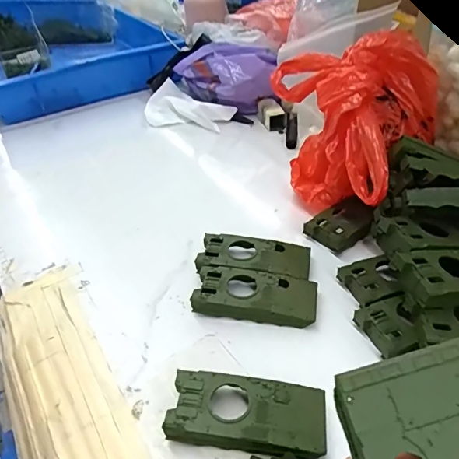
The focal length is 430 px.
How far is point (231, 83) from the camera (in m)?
0.650
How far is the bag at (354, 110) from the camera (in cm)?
44.9
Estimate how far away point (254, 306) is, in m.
0.370
